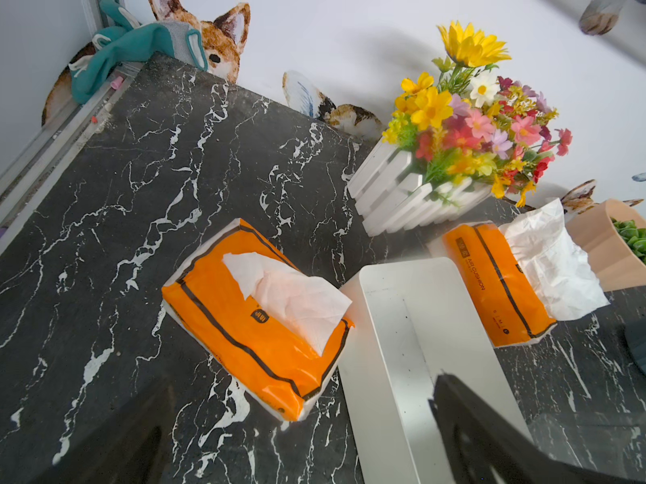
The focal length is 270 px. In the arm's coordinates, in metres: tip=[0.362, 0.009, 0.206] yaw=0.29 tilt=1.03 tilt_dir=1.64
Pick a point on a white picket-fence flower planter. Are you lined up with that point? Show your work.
White picket-fence flower planter: pixel (403, 201)
Going straight down, the gripper lands at: (234, 398)
Offset right in the image ≈ 0.165 m
Offset up in the image ≈ 0.197 m
Image right, in the arm's axes = (cos(yaw), sin(yaw)) = (cos(0.29), sin(0.29)) = (0.958, 0.286)
Image up, in the arm's axes = (-sin(yaw), cos(yaw)) = (-0.286, 0.958)
Move = offset right · image right + offset up · image up = 0.165 · (0.958, 0.286) + 0.197 · (-0.286, 0.958) = (0.102, 0.236) m
New position = tip + move = (0.362, 0.009) + (0.102, 0.236) = (0.464, 0.245) m
Distance to move = √(0.102² + 0.236²) = 0.257 m
Lined up (within 0.02 m)? 0.257 ≥ 0.02, so no
